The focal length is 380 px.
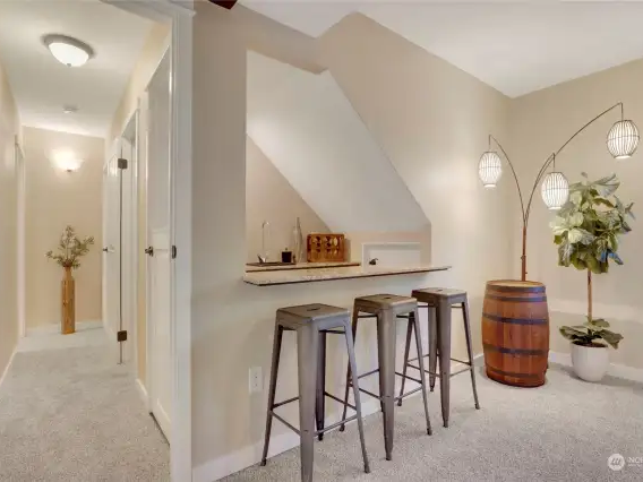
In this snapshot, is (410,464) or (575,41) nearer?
(410,464)

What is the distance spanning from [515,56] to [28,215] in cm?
502

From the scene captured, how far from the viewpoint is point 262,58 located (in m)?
2.10

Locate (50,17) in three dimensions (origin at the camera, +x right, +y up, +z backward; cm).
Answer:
(-152, 125, -215)

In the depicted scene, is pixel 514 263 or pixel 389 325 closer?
pixel 389 325

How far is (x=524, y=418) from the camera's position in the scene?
2211 mm

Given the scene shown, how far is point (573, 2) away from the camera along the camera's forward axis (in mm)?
2150

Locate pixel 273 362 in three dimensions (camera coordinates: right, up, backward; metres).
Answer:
(-0.22, -0.56, -1.76)

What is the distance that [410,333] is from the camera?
237 cm

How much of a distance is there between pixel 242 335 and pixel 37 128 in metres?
4.13

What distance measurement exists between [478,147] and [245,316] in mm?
2426

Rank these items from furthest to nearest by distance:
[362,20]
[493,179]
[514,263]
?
1. [514,263]
2. [493,179]
3. [362,20]

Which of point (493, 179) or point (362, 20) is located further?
point (493, 179)

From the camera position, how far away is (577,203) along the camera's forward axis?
278 cm

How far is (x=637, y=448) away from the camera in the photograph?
188 cm

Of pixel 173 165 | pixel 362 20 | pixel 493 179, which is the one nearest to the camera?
pixel 173 165

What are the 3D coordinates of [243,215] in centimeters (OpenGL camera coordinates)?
(-37, 12, -182)

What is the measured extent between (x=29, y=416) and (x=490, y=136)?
12.8ft

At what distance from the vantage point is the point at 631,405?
2370 mm

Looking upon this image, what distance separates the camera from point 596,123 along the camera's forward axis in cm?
303

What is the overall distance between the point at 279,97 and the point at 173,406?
1.98 metres

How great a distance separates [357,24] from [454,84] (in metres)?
1.04

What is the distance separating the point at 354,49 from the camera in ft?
7.52
